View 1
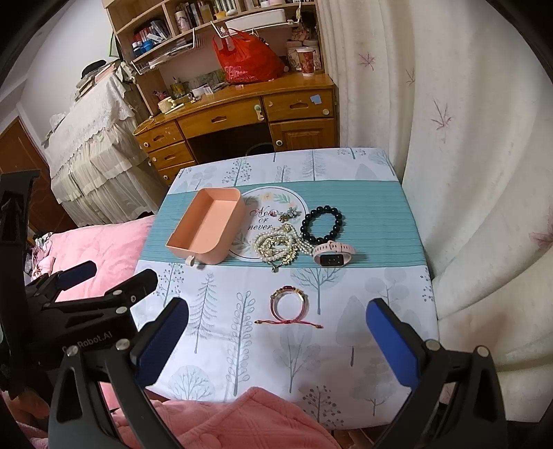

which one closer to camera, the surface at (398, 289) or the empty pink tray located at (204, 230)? the surface at (398, 289)
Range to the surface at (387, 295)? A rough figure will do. 32 cm
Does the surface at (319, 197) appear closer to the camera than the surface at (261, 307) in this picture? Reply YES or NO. NO
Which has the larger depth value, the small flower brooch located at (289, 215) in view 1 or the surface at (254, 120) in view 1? the surface at (254, 120) in view 1
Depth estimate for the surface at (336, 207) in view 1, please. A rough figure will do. 44 cm
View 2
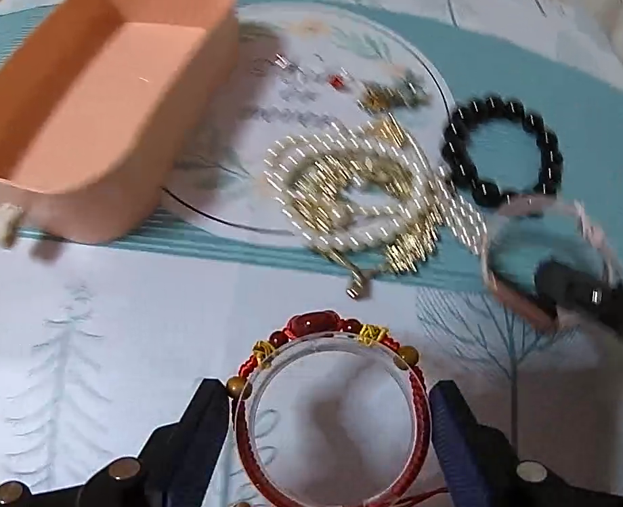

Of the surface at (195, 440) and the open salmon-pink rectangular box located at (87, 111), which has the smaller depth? the surface at (195, 440)
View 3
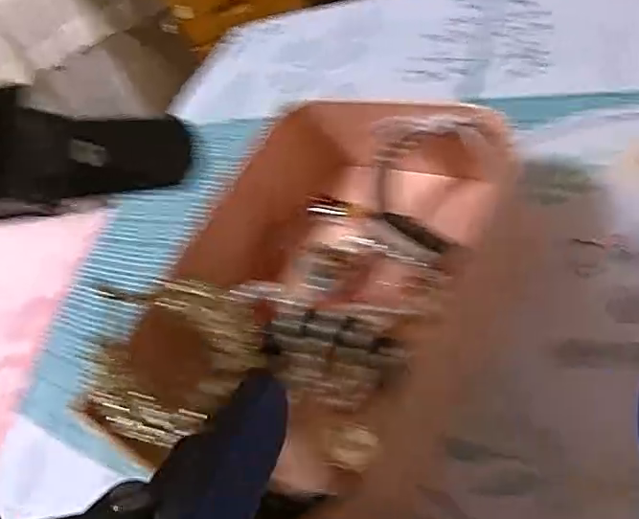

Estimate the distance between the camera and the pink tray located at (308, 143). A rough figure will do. 29 cm
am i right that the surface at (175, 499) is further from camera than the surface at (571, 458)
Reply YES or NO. NO
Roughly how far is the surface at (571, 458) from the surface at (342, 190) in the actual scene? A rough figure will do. 17 cm
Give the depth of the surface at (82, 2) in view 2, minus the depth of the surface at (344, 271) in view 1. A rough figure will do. -14 cm
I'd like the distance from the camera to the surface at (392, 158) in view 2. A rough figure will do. 22 cm
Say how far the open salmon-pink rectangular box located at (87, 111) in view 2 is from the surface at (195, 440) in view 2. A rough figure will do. 22 cm
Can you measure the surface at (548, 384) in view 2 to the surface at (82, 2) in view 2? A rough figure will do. 38 cm
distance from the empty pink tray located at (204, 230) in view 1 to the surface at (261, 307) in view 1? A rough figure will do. 23 cm
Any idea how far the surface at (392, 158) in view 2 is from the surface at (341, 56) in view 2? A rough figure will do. 9 cm
